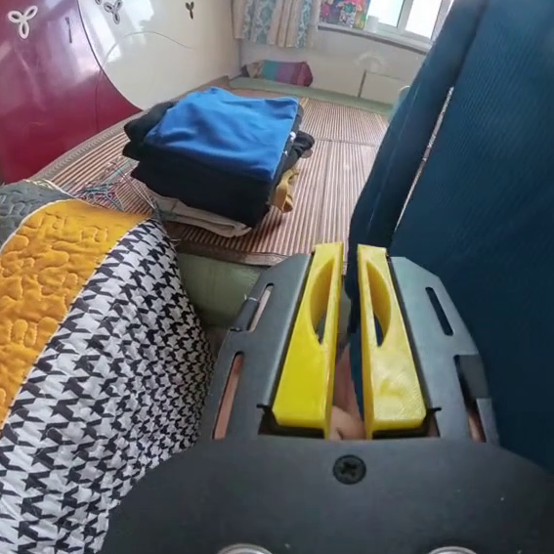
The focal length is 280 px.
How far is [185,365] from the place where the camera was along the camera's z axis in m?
0.52

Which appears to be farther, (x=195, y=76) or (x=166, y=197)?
(x=195, y=76)

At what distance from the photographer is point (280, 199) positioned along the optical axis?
1.808 feet

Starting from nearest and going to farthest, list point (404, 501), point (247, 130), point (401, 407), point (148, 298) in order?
point (404, 501)
point (401, 407)
point (148, 298)
point (247, 130)

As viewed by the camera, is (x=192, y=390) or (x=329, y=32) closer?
(x=192, y=390)

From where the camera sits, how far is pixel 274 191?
1.764 feet

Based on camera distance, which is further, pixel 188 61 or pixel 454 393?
pixel 188 61

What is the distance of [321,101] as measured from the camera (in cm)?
147.5

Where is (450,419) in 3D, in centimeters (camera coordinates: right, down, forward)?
(4.1, 3.7, 5.4)

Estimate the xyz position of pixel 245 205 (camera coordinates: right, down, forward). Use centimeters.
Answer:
(-6.0, -12.8, 49.5)

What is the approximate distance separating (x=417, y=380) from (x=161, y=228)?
47.8 cm

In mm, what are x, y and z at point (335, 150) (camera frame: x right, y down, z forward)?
(197, -460, 920)

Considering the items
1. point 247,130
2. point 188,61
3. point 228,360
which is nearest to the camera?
point 228,360

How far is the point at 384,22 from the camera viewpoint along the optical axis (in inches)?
55.56

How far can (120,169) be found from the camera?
715 mm

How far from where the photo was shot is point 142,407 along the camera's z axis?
1.197 ft

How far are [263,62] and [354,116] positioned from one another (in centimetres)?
92.2

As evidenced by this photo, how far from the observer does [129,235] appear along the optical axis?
386mm

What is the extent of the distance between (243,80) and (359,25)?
0.91 m

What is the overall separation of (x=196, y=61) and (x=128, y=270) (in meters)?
1.34

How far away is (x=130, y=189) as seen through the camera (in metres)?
0.67

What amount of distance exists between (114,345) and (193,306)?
244mm

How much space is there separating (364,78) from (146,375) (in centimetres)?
210.2
